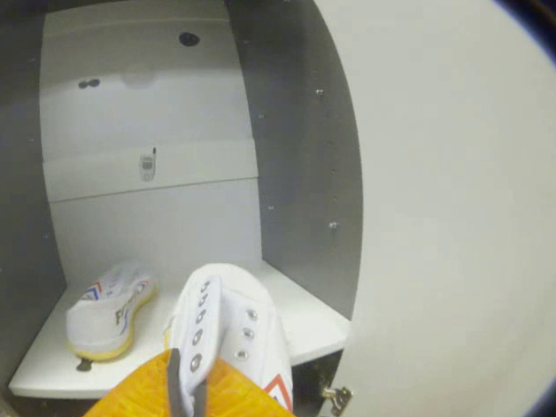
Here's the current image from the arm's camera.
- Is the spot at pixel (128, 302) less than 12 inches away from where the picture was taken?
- yep
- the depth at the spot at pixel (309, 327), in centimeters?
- Its depth is about 27.7 centimeters.
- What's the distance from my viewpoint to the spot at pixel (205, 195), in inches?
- 17.6 inches from the camera.
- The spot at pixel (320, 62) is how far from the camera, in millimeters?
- It's roughly 268 millimeters from the lens.
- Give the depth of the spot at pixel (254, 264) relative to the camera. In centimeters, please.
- Looks like 48.4 centimeters.
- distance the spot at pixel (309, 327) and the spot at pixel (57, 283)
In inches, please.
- I'd say 13.7 inches.
